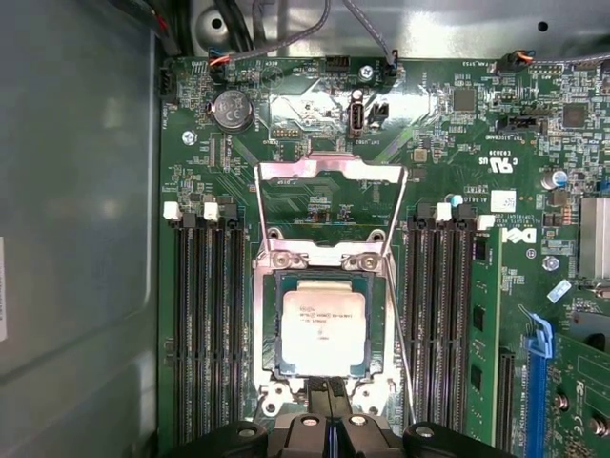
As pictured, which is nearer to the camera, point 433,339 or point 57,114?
point 57,114

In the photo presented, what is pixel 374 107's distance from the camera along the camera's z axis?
0.636 ft

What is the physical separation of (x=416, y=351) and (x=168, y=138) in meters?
0.177

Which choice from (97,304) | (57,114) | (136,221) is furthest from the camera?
(136,221)

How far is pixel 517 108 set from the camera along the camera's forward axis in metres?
0.198

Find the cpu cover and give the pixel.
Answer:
(329, 173)

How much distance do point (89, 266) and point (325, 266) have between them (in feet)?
0.356

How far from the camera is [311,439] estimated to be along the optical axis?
0.096 meters

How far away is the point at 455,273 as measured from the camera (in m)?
0.197

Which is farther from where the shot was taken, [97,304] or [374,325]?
[374,325]

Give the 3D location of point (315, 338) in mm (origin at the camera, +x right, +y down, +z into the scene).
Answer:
(5, 54, 196)

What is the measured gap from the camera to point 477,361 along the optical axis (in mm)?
186

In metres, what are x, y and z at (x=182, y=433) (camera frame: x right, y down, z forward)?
(-0.068, 0.110, 0.207)

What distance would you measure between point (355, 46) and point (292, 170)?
10.8 cm

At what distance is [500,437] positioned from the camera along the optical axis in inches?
7.72

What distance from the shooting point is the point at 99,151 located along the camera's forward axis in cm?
15.2

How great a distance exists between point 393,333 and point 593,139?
0.484ft

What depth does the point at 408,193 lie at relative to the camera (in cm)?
20.1
